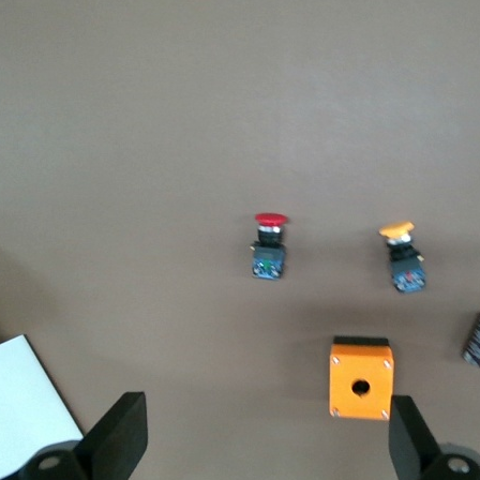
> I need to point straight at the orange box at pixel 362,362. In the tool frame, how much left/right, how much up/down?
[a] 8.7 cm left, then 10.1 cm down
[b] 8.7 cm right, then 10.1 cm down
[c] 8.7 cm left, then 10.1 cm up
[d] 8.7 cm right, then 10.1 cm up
[b]
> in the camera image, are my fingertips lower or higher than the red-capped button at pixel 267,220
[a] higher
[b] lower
[b]
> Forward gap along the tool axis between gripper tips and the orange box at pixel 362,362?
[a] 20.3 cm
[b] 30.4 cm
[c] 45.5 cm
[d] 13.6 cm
[b]
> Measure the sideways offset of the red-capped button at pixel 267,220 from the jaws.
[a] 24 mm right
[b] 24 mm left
[b]
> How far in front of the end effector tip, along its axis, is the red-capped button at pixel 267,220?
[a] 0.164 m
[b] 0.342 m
[b]
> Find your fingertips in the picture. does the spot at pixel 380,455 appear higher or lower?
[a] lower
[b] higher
[a]
